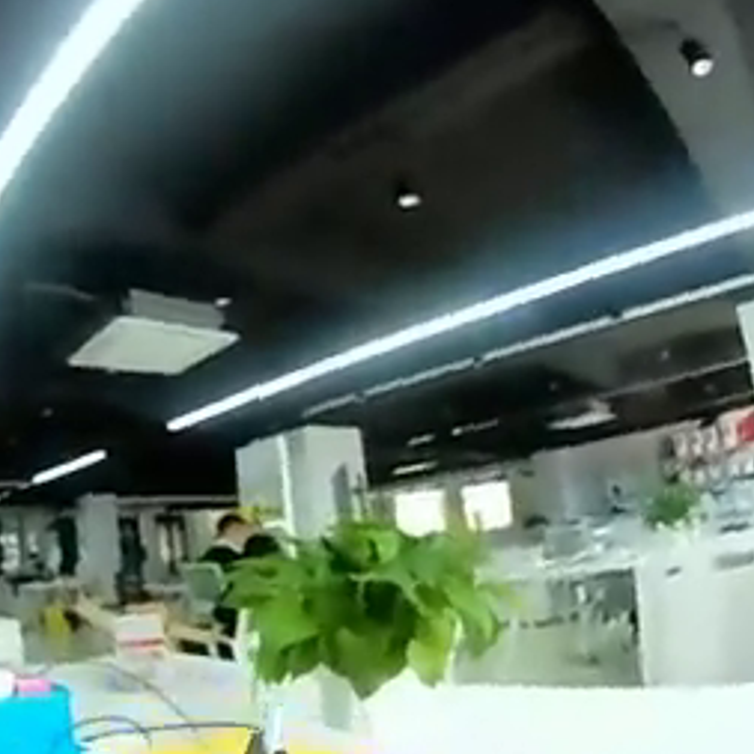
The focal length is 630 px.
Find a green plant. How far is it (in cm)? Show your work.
Pixel: (368, 603)
Opposite edges: (254, 653), (477, 569)
Apparent size = √((477 - 254)² + (653 - 569)²) = 238 px
True size ≈ 28.9 cm
Distance = focal length × true size / apparent size = 630 × 28.9 / 238 = 76.5 cm
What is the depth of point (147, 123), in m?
2.399
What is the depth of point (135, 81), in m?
2.145
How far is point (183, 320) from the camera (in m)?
3.988
